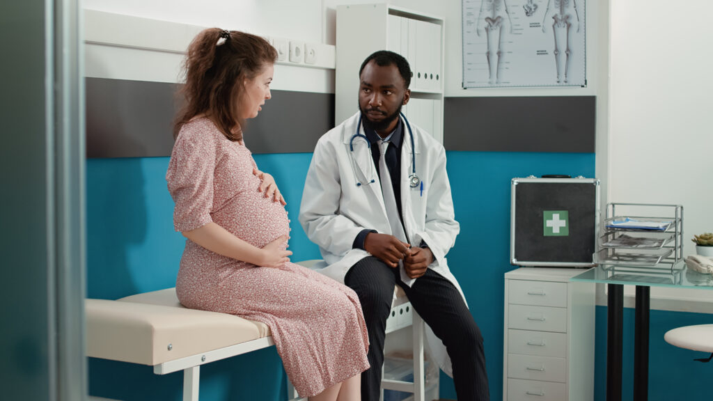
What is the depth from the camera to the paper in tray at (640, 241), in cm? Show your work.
Edge pixels: (608, 240), (668, 241)
True span parallel to the image plane ≈ 23.0 cm
Span in pixels = √((668 − 608)² + (241 − 240)²) = 60 px
Focal length ≈ 740 px
Distance from the camera = focal length × true span ÷ span in pixels = 740 × 23.0 ÷ 60 = 283.7 cm
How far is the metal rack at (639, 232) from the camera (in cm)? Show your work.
Edge pixels: (598, 238), (682, 238)
True span parallel to the image plane ≈ 32.5 cm
Span in pixels = 682 − 598 = 84 px
Distance from the camera = focal length × true span ÷ span in pixels = 740 × 32.5 ÷ 84 = 286.3 cm
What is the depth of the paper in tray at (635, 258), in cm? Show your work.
Edge pixels: (596, 256), (671, 255)
True span parallel to the image plane ≈ 28.6 cm
Span in pixels = √((671 − 596)² + (256 − 255)²) = 75 px
Distance from the camera = focal length × true span ÷ span in pixels = 740 × 28.6 ÷ 75 = 282.2 cm
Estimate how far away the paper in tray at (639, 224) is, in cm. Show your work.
Edge pixels: (607, 222), (671, 225)
True span parallel to the image plane ≈ 24.5 cm
Span in pixels = √((671 − 607)² + (225 − 222)²) = 64 px
Distance from the camera = focal length × true span ÷ span in pixels = 740 × 24.5 ÷ 64 = 283.3 cm
